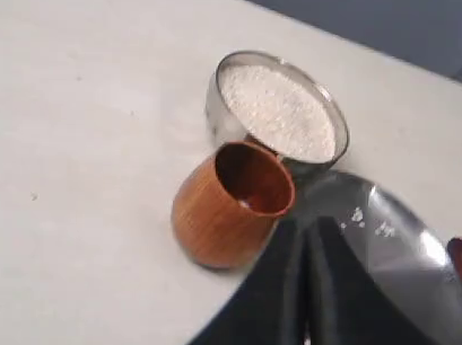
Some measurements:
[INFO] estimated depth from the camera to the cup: 35.9 cm
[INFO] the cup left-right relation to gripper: Left
